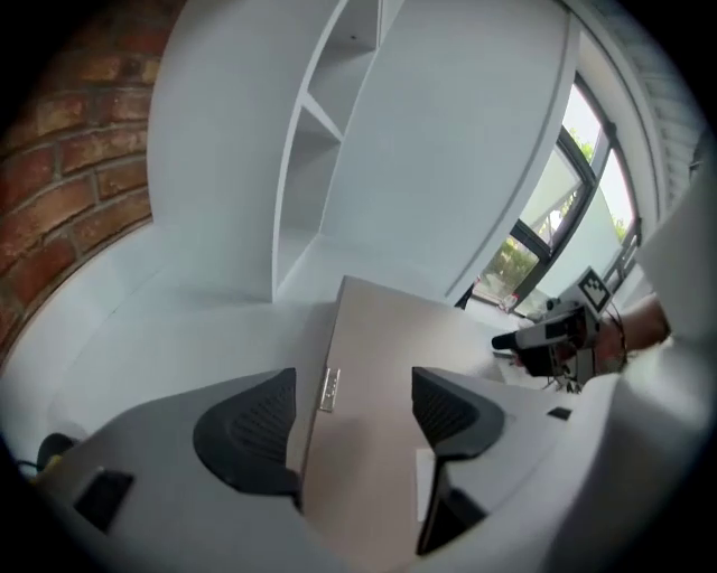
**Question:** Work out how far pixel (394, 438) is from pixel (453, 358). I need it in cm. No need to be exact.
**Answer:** That's roughly 12 centimeters.

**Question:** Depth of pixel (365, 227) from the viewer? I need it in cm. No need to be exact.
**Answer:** Approximately 46 centimeters.

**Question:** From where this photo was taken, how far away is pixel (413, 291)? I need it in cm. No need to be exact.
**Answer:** Approximately 39 centimeters.

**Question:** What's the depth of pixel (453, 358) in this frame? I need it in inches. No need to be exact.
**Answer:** Around 7 inches.

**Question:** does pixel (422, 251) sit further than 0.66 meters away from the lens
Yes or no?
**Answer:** no

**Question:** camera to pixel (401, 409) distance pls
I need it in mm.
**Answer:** That's 114 millimeters.

